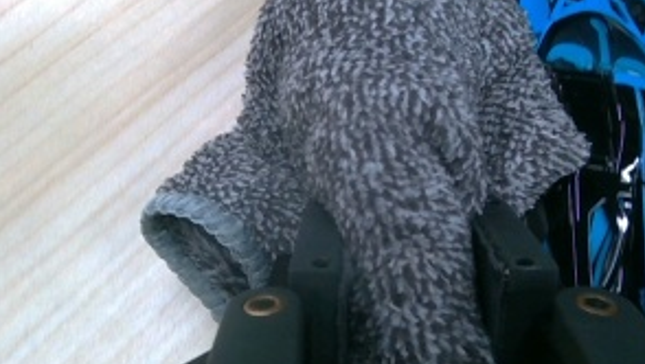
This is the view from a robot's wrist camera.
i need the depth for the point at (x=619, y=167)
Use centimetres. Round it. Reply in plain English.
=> Measured from the camera, the point at (x=619, y=167) is 11 cm away.
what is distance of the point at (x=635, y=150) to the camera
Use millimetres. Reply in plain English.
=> The point at (x=635, y=150) lies at roughly 111 mm from the camera.
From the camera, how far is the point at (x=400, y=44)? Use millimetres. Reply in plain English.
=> Seen from the camera, the point at (x=400, y=44) lies at a depth of 83 mm.
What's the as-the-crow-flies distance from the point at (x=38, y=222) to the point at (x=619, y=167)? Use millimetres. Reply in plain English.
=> Going straight from the point at (x=38, y=222) to the point at (x=619, y=167) covers 147 mm.
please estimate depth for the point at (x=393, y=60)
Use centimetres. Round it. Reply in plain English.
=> In camera coordinates, the point at (x=393, y=60) has a depth of 8 cm.
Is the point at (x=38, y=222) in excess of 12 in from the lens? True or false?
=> False
